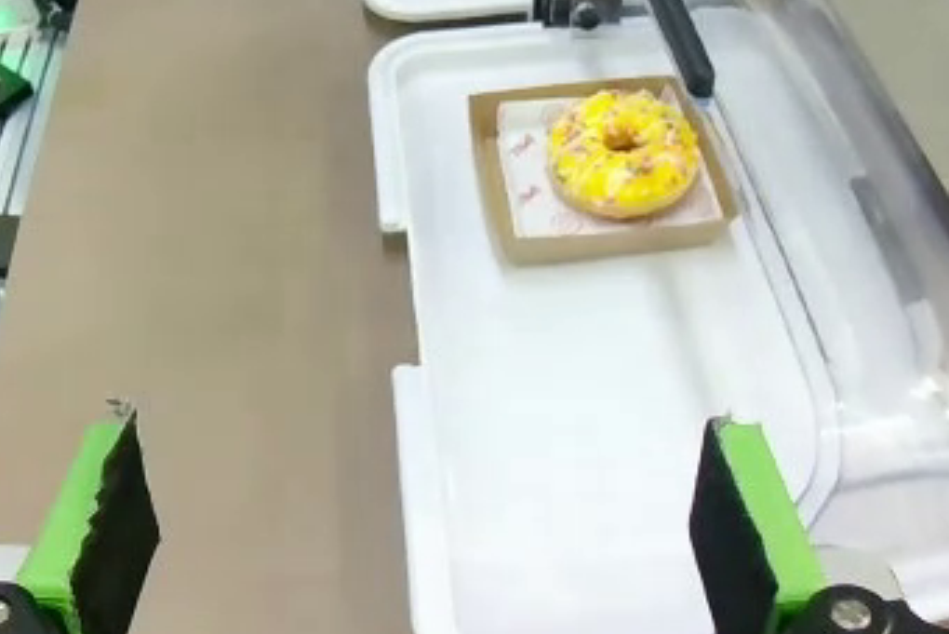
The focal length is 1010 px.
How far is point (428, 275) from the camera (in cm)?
58.3
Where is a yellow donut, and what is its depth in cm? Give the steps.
Pixel: (626, 160)
Edges: (551, 155), (699, 155)
Size in the image = 699 - 551 = 148 px
Actual size ≈ 9.1 cm
Distance = focal length · actual size / size in the image = 1010 · 9.1 / 148 = 62.1 cm
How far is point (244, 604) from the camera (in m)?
0.456
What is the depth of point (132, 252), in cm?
62.6
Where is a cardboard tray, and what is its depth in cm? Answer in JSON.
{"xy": [704, 213], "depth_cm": 58.3}
